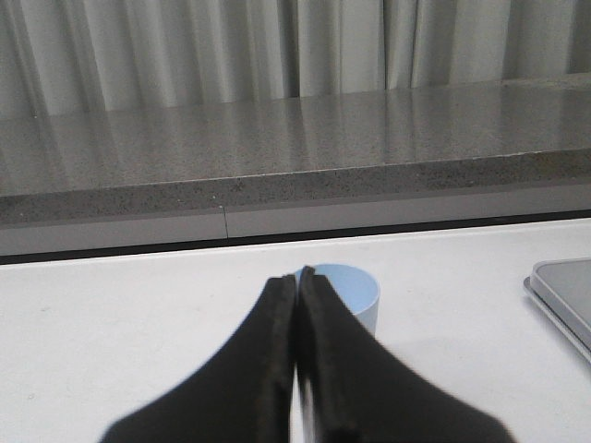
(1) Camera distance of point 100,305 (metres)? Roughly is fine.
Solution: From where the picture was taken, point 100,305 is about 0.49 metres away.
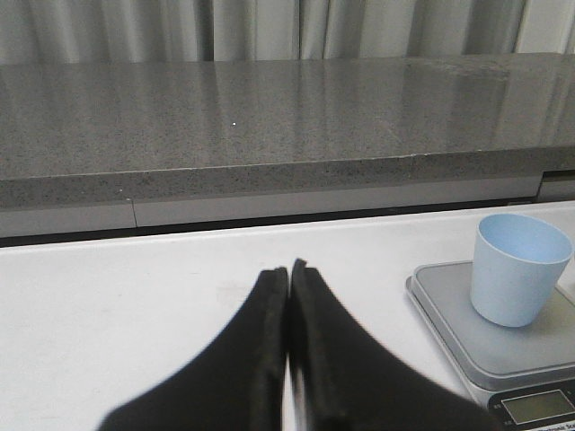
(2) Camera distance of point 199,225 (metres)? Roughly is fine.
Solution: From where the picture was taken, point 199,225 is about 0.60 metres away.
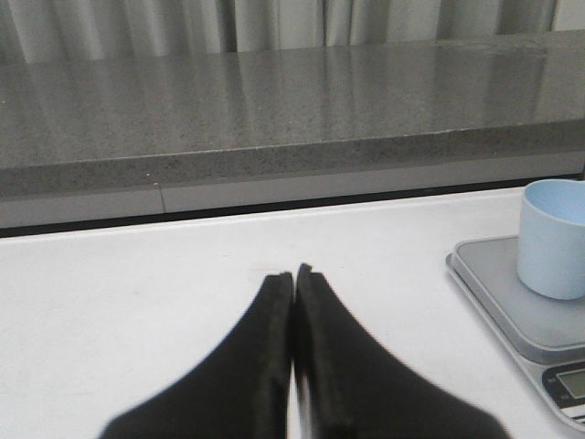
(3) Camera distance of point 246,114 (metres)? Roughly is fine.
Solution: From where the picture was taken, point 246,114 is about 0.66 metres away.
